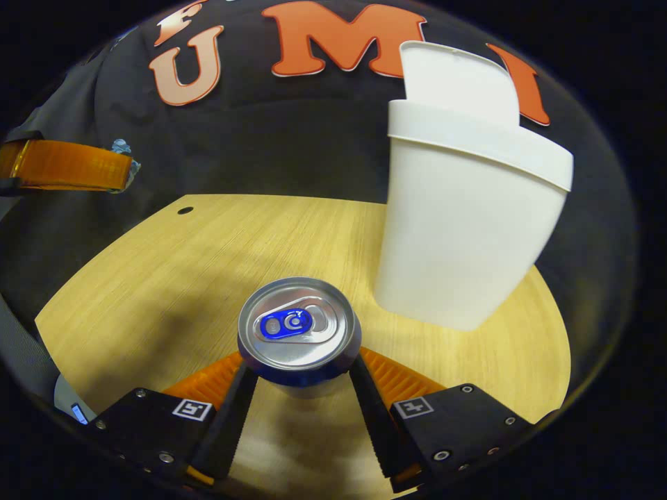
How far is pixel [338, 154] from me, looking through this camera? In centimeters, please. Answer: 46.9 centimeters
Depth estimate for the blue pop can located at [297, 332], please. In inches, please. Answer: 4.0 inches
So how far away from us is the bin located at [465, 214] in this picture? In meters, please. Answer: 0.184 meters
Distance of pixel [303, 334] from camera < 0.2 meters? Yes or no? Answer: yes
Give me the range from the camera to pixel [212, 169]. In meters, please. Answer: 0.535 meters
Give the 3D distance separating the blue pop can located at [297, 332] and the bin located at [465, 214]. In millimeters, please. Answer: 185 millimeters
